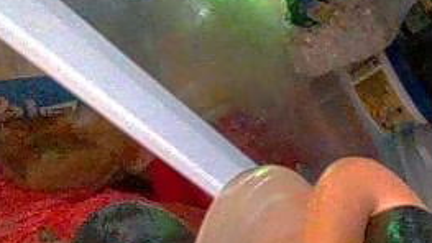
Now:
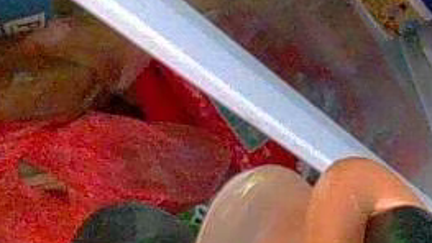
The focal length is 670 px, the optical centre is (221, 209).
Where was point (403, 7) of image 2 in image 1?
[399, 110]
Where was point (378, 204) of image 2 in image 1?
on the gripper
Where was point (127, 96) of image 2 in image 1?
[142, 175]
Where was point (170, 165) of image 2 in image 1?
hidden
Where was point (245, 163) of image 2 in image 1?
out of view
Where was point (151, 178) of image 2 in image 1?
out of view
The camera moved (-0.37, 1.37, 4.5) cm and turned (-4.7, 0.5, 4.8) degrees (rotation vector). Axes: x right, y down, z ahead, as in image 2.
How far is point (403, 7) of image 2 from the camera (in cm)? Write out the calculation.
Match in image 1: (399, 110)
Lens distortion: small
Corrected for the turn = (399, 110) rotated by (4.7, -0.5, -4.8) degrees = (384, 39)
Shift in y = 39 - 7 = 32 px
Pixels from centre = 39 - 209 = -170 px
Depth = (focal length × move down - pixels from centre × move ahead) / shift = (670 × 1.37 - (-170) × 4.5) / 32 = (917.9 - (-765)) / 32 = 1682.9 / 32 = 52.6 cm
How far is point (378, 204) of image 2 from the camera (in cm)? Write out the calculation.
Match in image 1: it moves with the camera, so can't triangulate
Estimated depth ≈ 10.0 cm
